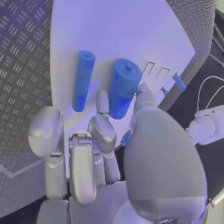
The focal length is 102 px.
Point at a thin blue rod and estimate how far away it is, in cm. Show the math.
Pixel: (82, 79)
Endpoints: (78, 111), (87, 52)
Apparent size = sqrt((87 - 78)^2 + (111 - 52)^2) = 60 px
True size: about 4.7 cm
Depth = focal length * true size / apparent size = 102 * 4.7 / 60 = 8.0 cm
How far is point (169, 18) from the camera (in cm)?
10.1
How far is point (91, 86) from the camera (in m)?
0.11
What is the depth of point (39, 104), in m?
0.08
